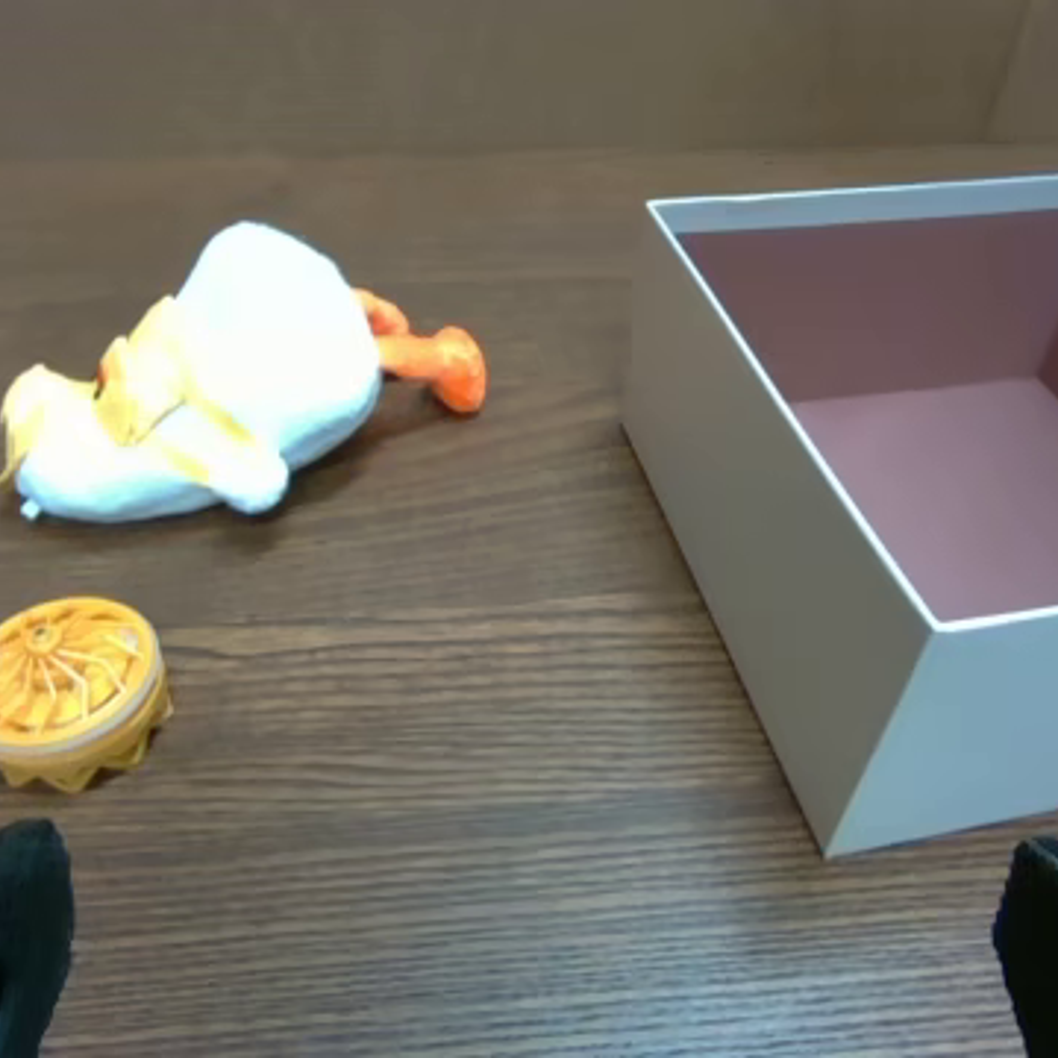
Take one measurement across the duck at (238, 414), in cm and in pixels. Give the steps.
Actual size ≈ 7.6 cm
Edge pixels: (180, 292), (280, 502)
Size in the image = sqrt((280 - 180)^2 + (502 - 292)^2) = 233 px
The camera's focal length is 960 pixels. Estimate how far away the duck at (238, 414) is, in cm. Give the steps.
Depth = focal length * actual size / size in the image = 960 * 7.6 / 233 = 31.3 cm
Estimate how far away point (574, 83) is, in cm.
55.6
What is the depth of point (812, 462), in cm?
22.4
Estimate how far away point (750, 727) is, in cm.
27.7
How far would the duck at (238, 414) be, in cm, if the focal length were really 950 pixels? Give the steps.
Depth = focal length * actual size / size in the image = 950 * 7.6 / 233 = 31.0 cm
